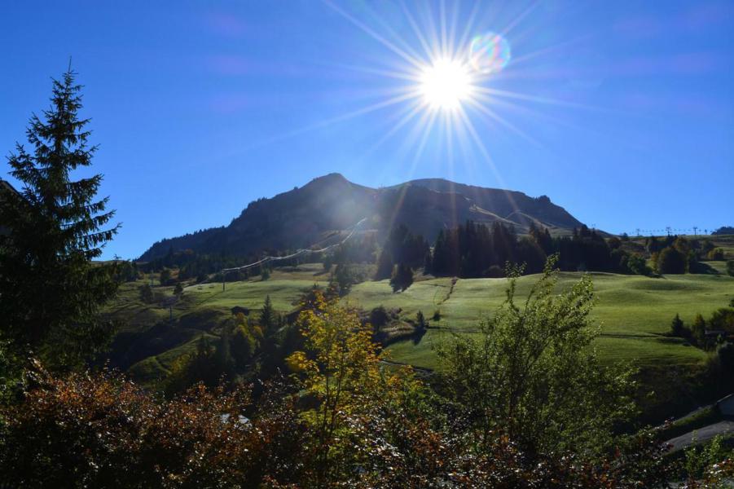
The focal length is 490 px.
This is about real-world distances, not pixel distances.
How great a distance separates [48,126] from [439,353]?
81.4 ft

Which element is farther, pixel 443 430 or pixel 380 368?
pixel 380 368

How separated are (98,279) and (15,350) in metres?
6.35

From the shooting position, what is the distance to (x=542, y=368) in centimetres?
1515

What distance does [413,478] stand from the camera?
8.08 m

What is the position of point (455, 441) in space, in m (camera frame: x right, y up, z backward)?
(1.91, -4.23, -10.62)

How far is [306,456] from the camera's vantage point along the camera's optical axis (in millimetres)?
11875

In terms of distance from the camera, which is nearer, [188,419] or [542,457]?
[542,457]

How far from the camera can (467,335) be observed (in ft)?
58.8

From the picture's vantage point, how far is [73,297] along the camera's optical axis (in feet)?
85.7

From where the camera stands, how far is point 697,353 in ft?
178

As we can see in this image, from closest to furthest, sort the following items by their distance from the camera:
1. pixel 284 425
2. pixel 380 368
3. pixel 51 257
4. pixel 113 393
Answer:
1. pixel 284 425
2. pixel 113 393
3. pixel 380 368
4. pixel 51 257

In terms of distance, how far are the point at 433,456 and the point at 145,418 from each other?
7727 mm

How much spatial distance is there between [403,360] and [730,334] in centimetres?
3878

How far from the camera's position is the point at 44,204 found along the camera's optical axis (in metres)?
26.5

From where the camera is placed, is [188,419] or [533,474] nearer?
[533,474]

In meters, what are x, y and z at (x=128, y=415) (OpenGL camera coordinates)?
(-6.23, -4.45, -12.90)

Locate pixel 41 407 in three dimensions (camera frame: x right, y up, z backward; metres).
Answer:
(-7.93, -3.96, -12.04)

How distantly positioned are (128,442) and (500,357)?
10443mm

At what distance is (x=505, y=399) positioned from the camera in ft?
49.8

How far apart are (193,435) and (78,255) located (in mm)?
19081

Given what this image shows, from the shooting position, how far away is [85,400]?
12664 mm

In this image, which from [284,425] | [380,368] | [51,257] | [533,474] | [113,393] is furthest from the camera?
[51,257]
